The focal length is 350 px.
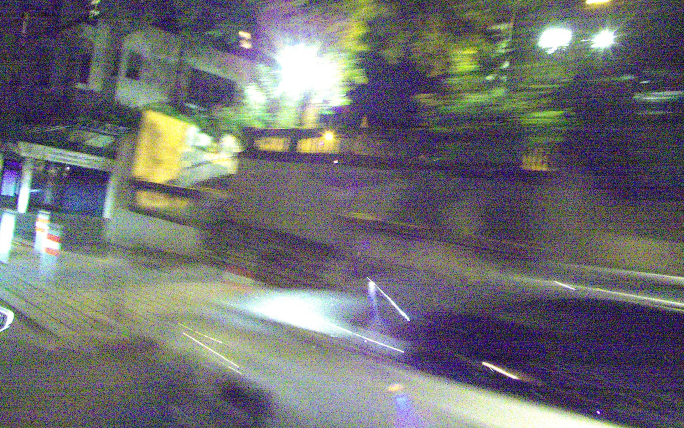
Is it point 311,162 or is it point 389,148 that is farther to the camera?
point 311,162

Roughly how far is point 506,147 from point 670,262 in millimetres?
2340

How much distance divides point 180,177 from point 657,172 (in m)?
13.7

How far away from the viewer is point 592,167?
475cm

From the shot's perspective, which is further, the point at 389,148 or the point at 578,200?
the point at 389,148

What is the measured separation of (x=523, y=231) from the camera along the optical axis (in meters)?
8.02

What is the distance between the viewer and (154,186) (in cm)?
996

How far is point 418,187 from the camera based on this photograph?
30.4 feet

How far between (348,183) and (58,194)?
16677 mm

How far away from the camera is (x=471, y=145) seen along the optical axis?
4888 millimetres

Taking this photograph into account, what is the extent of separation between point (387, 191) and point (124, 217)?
25.7 feet

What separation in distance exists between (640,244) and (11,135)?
22.6 metres

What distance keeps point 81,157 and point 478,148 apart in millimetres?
17582

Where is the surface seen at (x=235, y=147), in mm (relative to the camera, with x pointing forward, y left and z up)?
(16390, 5031, 3433)

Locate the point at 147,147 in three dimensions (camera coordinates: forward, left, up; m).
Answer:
(10.78, 6.01, 2.24)

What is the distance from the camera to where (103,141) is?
1804cm

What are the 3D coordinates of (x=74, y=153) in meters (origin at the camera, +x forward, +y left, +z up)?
(15.86, 12.15, 3.02)

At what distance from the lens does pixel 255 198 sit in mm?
12319

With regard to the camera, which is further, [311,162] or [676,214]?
[311,162]

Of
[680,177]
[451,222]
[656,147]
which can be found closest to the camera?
[656,147]

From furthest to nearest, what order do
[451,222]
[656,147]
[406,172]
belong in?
[406,172] → [451,222] → [656,147]

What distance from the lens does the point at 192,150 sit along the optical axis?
1400 centimetres

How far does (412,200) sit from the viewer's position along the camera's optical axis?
30.7 ft
